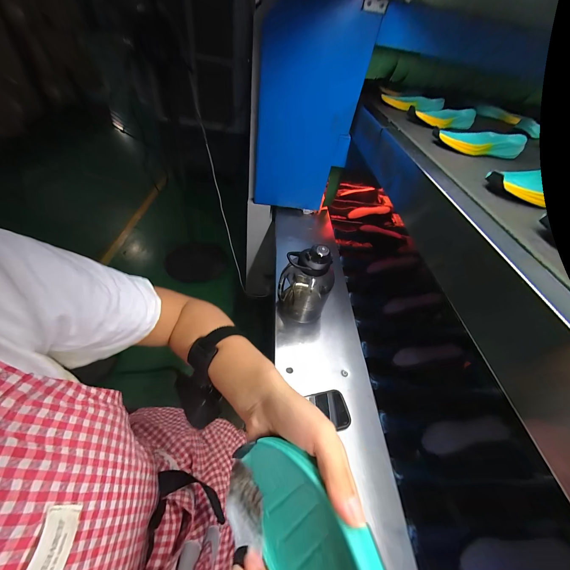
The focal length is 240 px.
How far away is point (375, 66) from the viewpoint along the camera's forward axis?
741 millimetres

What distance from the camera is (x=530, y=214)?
0.377 metres

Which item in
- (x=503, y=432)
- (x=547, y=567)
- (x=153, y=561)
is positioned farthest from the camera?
(x=503, y=432)

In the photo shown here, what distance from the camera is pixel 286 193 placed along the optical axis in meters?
1.475

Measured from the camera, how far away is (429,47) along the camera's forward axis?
0.709 m

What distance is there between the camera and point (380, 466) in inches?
19.31

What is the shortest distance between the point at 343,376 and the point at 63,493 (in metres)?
0.535

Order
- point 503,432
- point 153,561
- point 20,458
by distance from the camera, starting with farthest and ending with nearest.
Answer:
point 503,432 → point 153,561 → point 20,458

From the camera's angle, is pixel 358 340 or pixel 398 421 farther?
pixel 358 340

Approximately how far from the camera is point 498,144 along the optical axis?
56.3 cm

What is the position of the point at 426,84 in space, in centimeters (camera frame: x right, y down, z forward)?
(48.1, -68.0, 82.0)

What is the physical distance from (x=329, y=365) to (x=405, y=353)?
23.7cm

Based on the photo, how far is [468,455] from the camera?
0.537 metres

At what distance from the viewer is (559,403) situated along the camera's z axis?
0.466 m

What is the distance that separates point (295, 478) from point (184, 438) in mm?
318

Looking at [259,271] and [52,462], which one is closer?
[52,462]

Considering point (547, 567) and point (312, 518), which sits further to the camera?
point (547, 567)

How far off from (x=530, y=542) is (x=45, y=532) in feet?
2.389

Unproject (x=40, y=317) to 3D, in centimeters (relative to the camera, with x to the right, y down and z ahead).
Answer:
(-16.9, 2.2, 16.7)

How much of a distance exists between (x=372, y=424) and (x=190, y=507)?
1.259 ft

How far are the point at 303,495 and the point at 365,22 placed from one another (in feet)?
3.256

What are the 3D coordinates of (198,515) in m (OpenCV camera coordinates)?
(-0.127, 0.339, 0.355)

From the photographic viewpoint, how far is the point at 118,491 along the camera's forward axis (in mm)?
202
